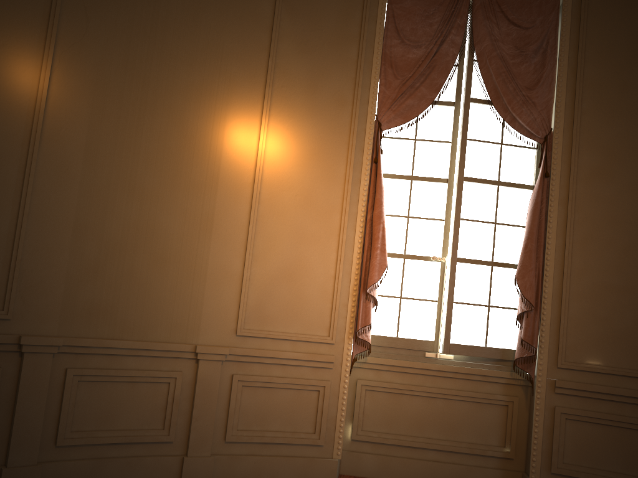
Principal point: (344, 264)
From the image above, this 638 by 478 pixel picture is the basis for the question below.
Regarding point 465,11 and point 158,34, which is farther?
point 465,11

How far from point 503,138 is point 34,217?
129 inches

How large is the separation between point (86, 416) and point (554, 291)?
3164mm

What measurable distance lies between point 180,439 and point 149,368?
1.67 ft

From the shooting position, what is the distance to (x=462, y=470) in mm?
4058

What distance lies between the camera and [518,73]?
13.6 ft

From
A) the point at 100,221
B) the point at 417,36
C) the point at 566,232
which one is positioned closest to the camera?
the point at 100,221

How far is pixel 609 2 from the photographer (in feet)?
13.2

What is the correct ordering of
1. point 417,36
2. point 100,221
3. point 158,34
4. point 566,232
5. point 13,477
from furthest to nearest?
point 417,36
point 566,232
point 158,34
point 100,221
point 13,477

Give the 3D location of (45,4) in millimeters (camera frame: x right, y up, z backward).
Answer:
(-1715, 1494, -3166)

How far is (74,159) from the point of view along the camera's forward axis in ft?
10.7

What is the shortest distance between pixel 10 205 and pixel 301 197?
1798 millimetres

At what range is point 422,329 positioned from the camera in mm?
4211

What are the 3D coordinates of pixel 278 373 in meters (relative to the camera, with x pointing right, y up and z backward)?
(-0.46, -0.76, -3.85)

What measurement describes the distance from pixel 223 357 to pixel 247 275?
0.57m

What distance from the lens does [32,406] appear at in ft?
10.1

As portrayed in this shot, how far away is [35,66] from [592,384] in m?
3.96

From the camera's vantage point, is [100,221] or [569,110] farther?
[569,110]

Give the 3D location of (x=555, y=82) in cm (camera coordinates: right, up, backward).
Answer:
(156, 135, -408)

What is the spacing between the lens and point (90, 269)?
3.33 m

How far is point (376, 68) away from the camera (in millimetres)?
4145

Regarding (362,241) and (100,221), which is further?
(362,241)

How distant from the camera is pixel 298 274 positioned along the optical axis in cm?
393
